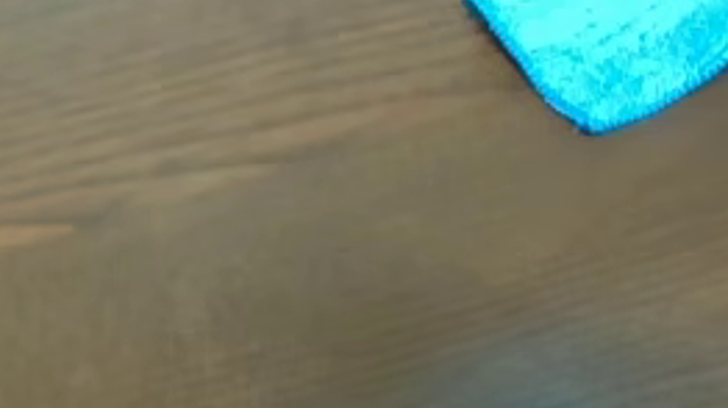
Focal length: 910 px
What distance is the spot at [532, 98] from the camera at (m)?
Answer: 0.323 m
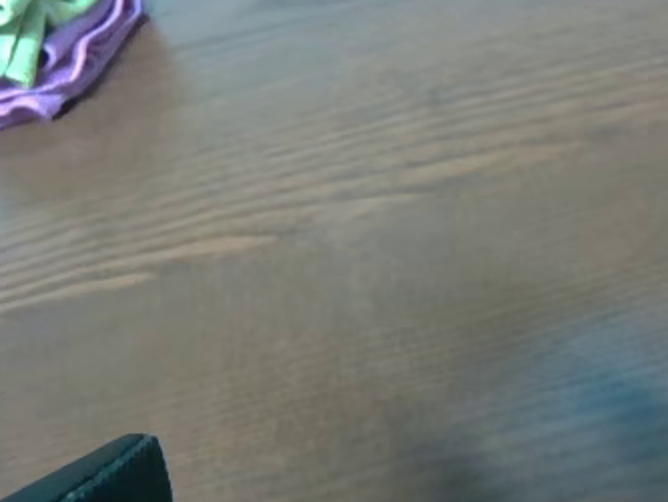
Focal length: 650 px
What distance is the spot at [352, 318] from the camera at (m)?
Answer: 0.281 m
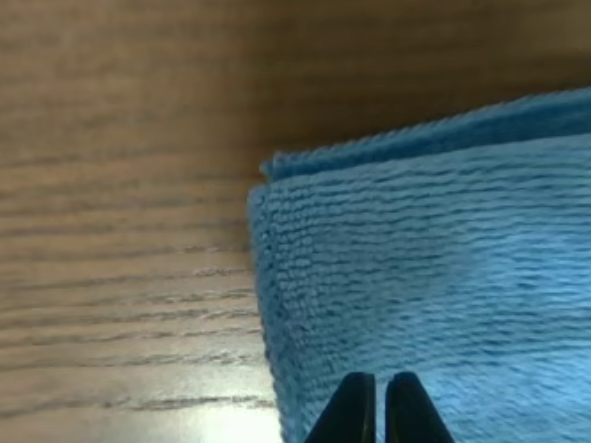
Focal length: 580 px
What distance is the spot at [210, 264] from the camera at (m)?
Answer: 0.140 m
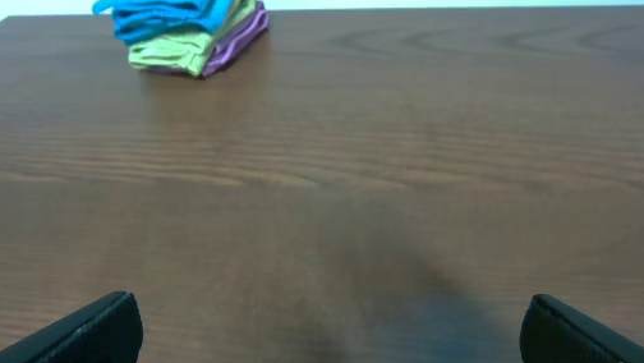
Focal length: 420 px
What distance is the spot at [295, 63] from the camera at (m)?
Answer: 0.479 m
